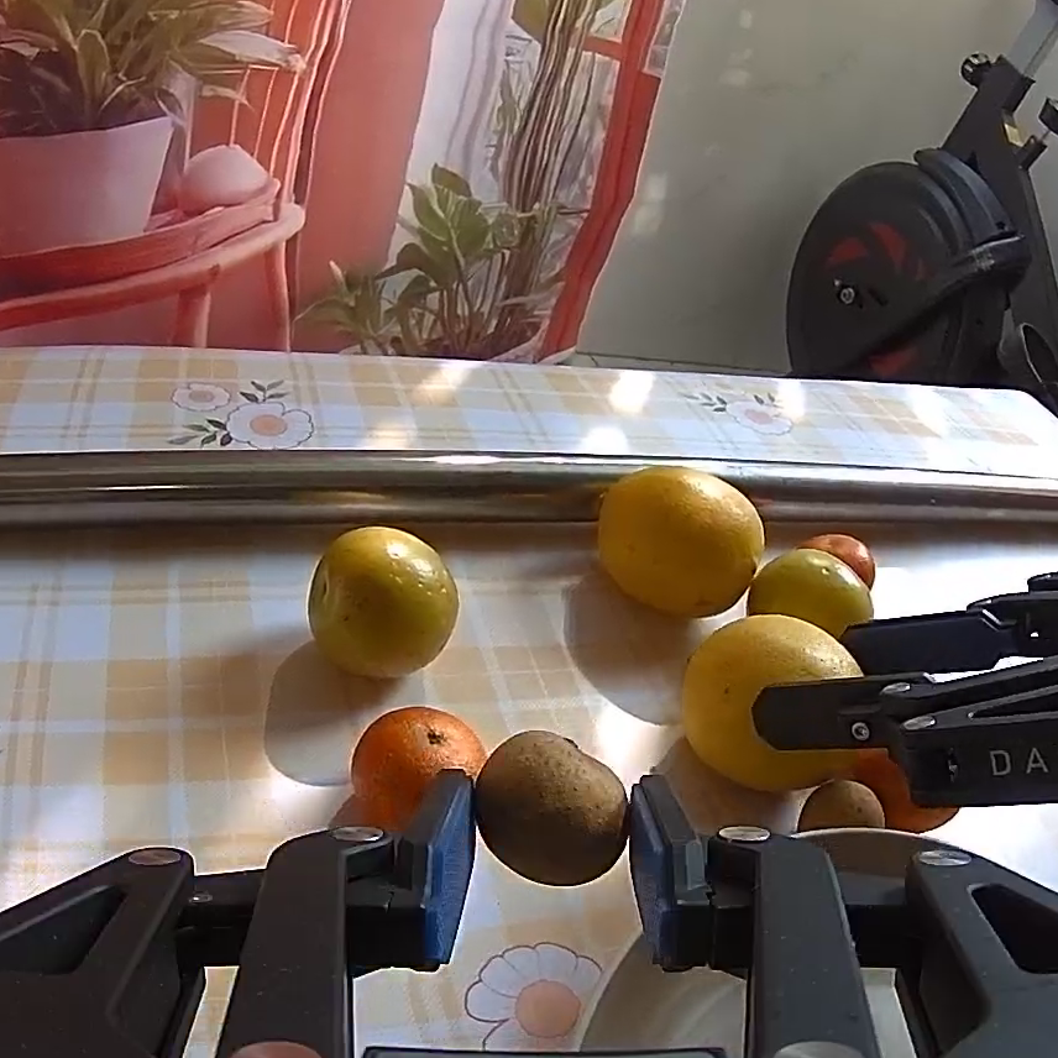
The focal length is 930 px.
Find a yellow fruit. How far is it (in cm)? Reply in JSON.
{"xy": [676, 533], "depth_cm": 32.4}
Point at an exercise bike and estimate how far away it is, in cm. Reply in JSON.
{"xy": [923, 276], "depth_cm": 121.7}
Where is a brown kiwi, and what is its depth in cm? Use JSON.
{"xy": [546, 800], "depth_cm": 14.2}
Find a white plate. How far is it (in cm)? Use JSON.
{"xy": [628, 1012], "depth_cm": 19.9}
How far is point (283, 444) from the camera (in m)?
0.38
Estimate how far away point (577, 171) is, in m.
0.94
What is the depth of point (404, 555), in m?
0.28
